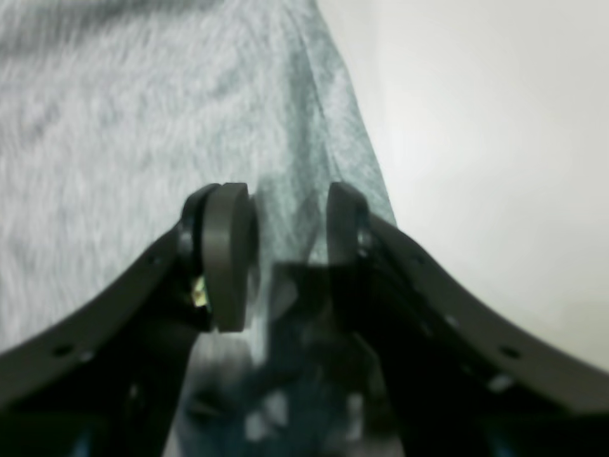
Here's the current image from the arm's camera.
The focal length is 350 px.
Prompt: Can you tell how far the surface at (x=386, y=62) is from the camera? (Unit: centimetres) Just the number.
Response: 11.1

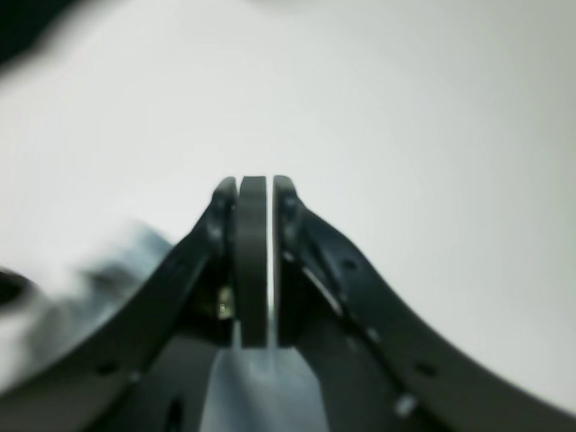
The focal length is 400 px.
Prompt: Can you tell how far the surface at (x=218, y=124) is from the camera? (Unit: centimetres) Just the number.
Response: 31.2

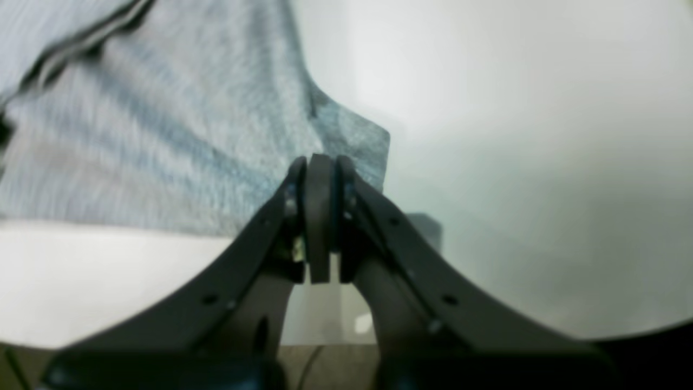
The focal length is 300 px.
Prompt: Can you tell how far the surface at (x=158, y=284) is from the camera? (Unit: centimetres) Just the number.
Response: 15.0

